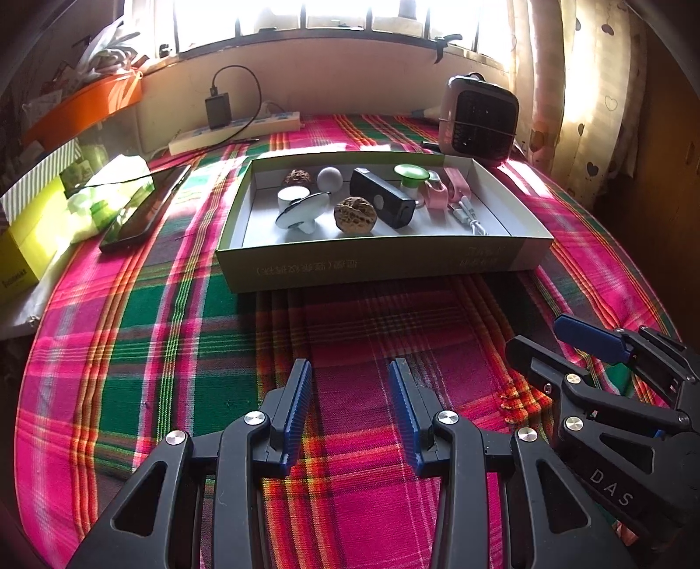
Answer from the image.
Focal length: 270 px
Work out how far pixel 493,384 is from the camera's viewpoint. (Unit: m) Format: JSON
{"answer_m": 0.131}

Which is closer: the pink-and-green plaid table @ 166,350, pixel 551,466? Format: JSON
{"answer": "pixel 551,466"}

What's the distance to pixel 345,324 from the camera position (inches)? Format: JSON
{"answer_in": 6.1}

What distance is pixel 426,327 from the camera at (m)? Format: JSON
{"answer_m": 0.155}

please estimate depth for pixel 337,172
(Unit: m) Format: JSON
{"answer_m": 0.231}

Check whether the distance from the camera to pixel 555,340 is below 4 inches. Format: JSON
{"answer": false}

